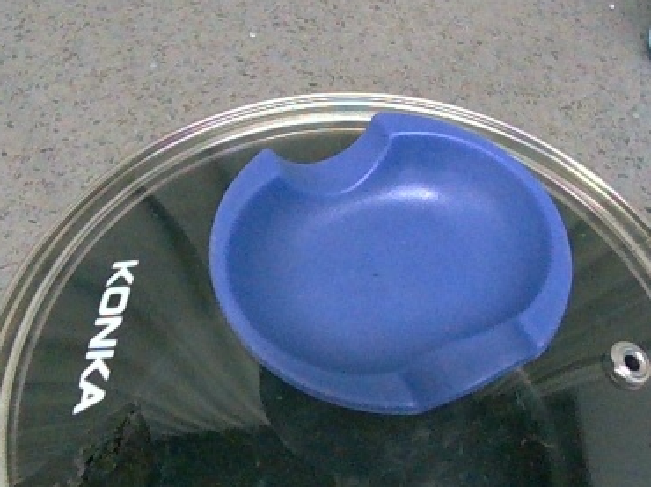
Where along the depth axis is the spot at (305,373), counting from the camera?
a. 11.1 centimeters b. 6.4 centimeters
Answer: a
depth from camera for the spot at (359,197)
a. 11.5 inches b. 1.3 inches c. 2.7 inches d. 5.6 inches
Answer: d
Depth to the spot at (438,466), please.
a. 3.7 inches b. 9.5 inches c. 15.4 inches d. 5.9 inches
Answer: d
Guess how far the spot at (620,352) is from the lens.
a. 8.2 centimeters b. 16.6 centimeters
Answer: b
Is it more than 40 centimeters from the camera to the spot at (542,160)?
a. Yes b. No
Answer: b
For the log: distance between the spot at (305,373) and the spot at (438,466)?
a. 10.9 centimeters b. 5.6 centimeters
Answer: b
